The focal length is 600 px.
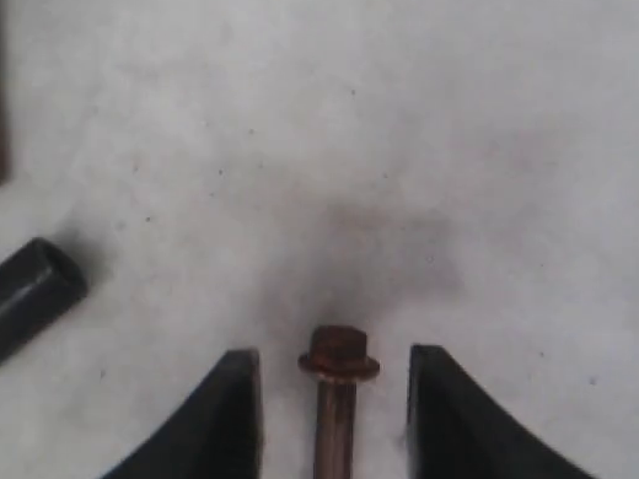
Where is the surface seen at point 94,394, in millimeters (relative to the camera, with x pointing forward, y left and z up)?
(160, 58, -40)

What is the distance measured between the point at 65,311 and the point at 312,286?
63 mm

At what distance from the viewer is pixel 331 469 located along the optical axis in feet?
0.510

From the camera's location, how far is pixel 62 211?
6.27 inches

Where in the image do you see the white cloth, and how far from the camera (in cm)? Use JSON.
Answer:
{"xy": [524, 138], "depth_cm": 18.4}

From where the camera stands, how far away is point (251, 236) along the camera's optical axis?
6.63 inches

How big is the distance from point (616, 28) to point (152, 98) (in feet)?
0.472

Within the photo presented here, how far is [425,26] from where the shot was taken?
179mm

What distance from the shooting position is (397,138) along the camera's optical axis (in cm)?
17.7

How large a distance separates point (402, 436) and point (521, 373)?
4.0cm

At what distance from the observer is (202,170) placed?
16.6 centimetres

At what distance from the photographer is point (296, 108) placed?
0.172 m

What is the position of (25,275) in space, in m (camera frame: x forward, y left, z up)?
(0.140, 0.067, -0.008)

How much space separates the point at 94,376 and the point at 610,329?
150 mm

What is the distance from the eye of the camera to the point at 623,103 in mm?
190

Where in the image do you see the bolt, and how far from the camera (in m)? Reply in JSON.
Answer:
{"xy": [334, 442], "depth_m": 0.155}
